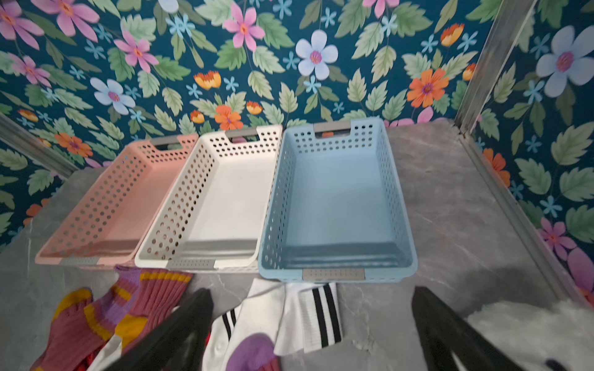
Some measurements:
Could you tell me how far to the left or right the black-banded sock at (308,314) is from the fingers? 0.001 meters right
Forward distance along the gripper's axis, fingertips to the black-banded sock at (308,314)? 0.137 meters
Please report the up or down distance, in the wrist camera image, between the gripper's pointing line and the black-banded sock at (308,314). 0.226 meters down
